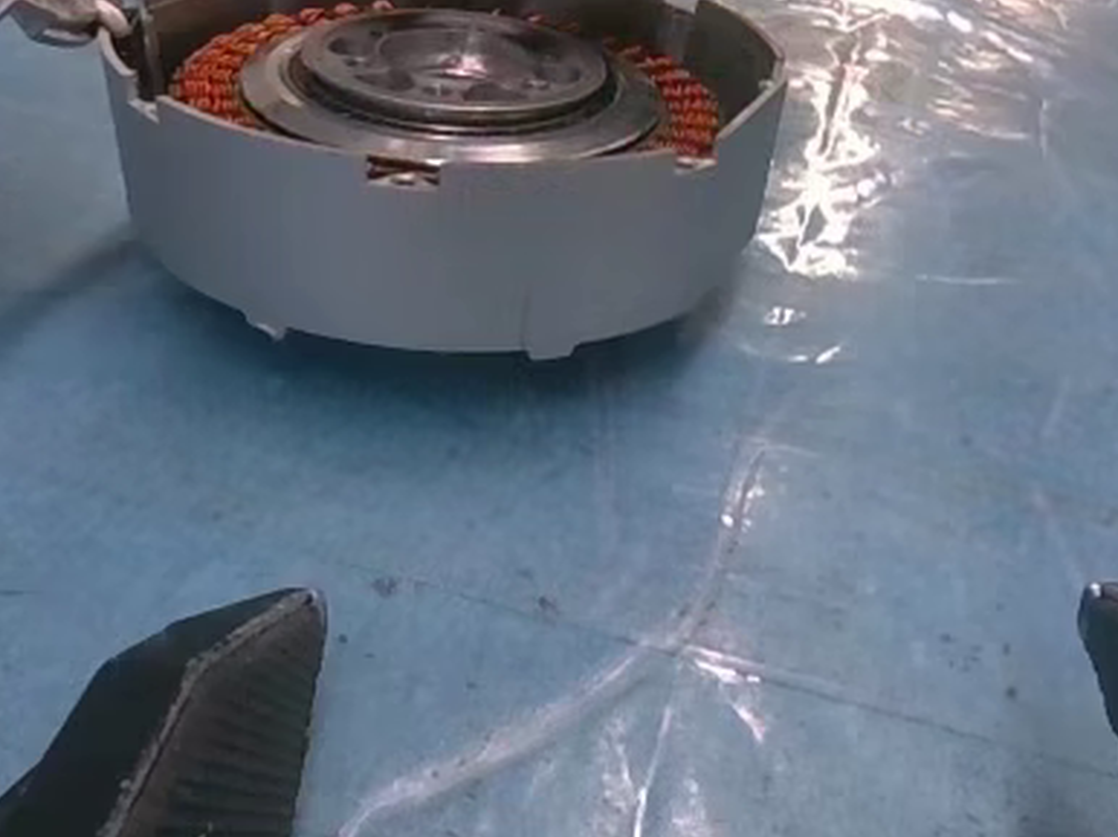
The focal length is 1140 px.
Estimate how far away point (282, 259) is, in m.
0.126
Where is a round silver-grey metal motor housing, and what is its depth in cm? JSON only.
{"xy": [395, 244], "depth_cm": 12.3}
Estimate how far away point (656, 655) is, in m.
0.115
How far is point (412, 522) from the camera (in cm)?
12.6
